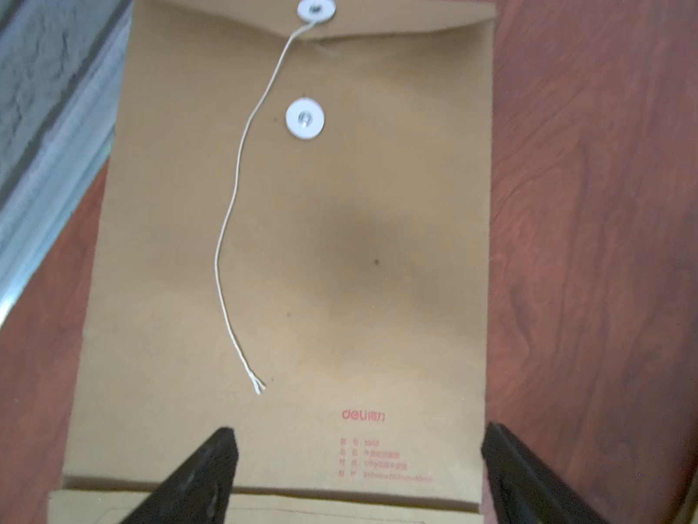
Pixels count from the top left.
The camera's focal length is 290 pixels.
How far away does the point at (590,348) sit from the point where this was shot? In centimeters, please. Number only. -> 17.7
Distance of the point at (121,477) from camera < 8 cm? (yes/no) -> no
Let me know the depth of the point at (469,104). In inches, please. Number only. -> 7.8
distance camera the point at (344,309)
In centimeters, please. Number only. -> 18.1
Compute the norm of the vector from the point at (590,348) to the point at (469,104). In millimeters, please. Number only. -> 168
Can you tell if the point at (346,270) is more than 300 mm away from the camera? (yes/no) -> no
